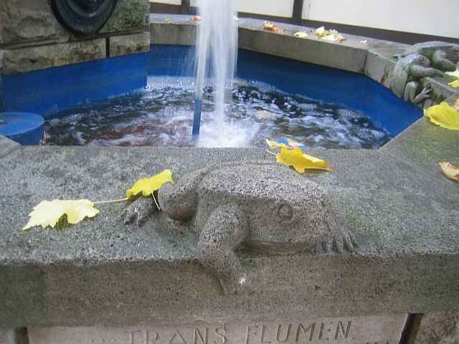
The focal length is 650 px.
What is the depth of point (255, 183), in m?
0.93
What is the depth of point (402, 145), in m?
1.27
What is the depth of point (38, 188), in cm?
103.8
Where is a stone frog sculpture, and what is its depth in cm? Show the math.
Location: (247, 213)
Edges: (128, 207), (352, 237)
Span in the image = √((352 − 128)² + (237 − 207)²) = 226 px
True span ≈ 32.0 cm
Distance = focal length × true span / span in the image = 650 × 32.0 / 226 = 92.0 cm
